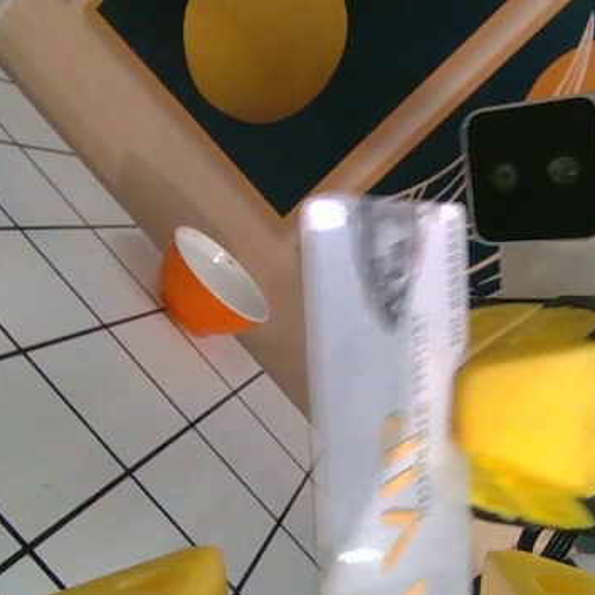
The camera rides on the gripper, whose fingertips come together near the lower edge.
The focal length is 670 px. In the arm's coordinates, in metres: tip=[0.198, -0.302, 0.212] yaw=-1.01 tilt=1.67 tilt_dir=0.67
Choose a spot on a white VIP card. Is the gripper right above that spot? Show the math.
White VIP card: at (384, 261)
Where the gripper would land: below the image
Gap right in the image ≈ -0.026 m
Gap up in the image ≈ 0.027 m
Image right, in the arm's axes = (cos(yaw), sin(yaw)) = (cos(-1.01), sin(-1.01)) = (0.532, -0.847)
Image up, in the arm's axes = (-sin(yaw), cos(yaw)) = (0.847, 0.532)
Move = gap right × image right + gap up × image up = -0.026 × (0.532, -0.847) + 0.027 × (0.847, 0.532) = (0.009, 0.036) m
Target = tip + move = (0.198, -0.302) + (0.009, 0.036) = (0.207, -0.266) m
Length of the move = √(0.009² + 0.036²) = 0.037 m
Lined up (within 0.02 m)? 0.037 ≥ 0.02, so no
